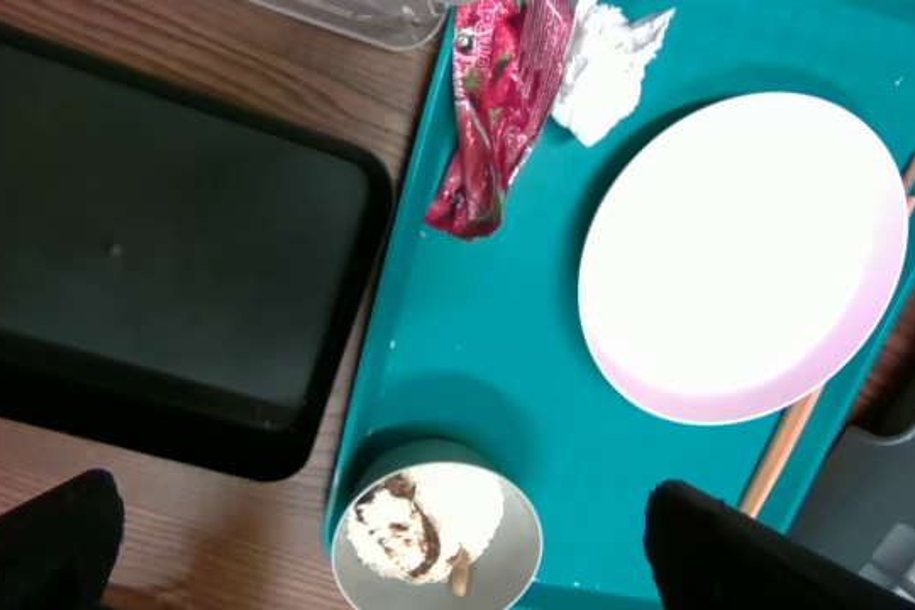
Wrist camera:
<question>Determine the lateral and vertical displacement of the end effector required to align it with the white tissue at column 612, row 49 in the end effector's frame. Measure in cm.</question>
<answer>10.2 cm to the right, then 6.8 cm up</answer>
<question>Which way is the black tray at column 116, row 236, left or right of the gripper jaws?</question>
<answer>left</answer>
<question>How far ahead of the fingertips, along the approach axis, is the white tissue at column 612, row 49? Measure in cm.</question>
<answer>about 20.2 cm</answer>
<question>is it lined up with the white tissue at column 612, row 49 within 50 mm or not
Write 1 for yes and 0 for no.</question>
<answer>0</answer>
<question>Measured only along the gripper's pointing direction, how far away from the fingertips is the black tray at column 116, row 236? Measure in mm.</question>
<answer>about 211 mm</answer>
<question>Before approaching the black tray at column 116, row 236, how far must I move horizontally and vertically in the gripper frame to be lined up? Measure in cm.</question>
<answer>14.6 cm to the left, then 2.4 cm down</answer>
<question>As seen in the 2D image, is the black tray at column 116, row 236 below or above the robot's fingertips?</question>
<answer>above</answer>
